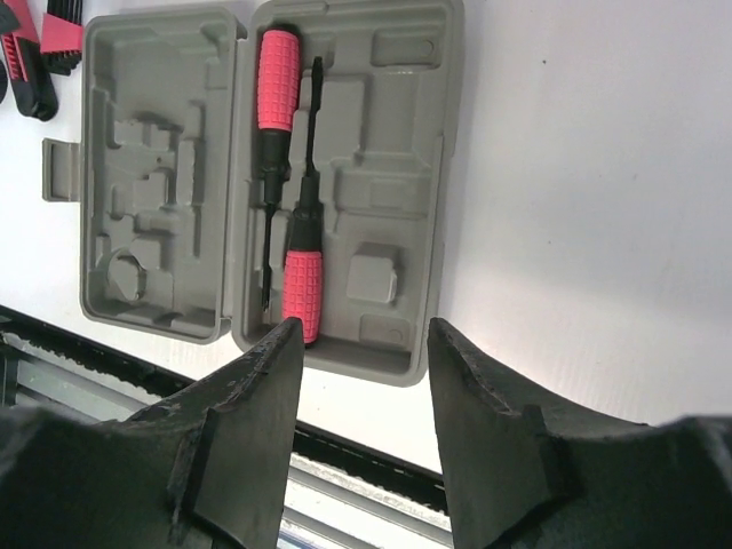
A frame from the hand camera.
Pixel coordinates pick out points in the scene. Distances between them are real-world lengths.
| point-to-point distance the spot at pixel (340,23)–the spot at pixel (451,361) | 8.2 inches |
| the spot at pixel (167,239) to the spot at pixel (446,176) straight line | 7.7 inches |
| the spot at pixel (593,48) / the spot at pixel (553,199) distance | 2.9 inches |
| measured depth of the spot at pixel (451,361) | 4.2 inches |
